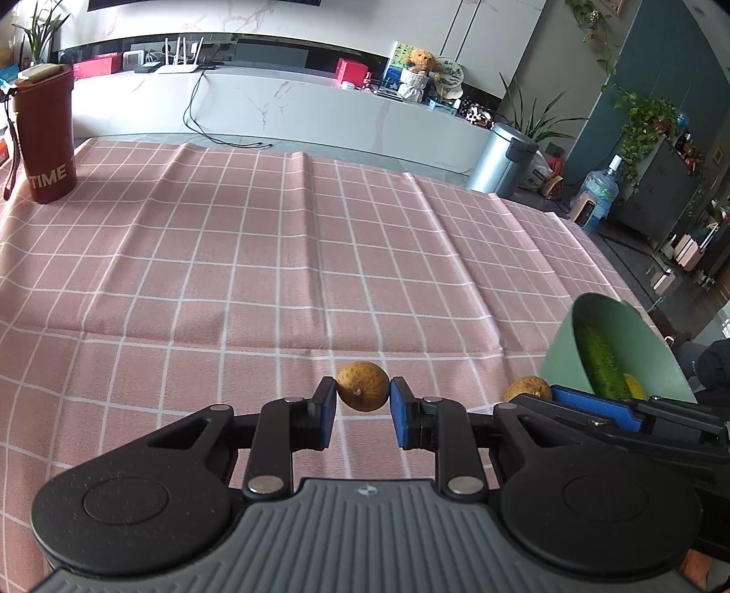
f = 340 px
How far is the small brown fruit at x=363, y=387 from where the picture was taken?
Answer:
142 millimetres
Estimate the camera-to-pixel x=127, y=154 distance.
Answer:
354 millimetres
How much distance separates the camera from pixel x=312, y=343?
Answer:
242 millimetres
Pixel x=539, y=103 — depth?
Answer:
1696 millimetres
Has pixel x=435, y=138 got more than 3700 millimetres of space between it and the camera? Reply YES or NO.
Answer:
NO
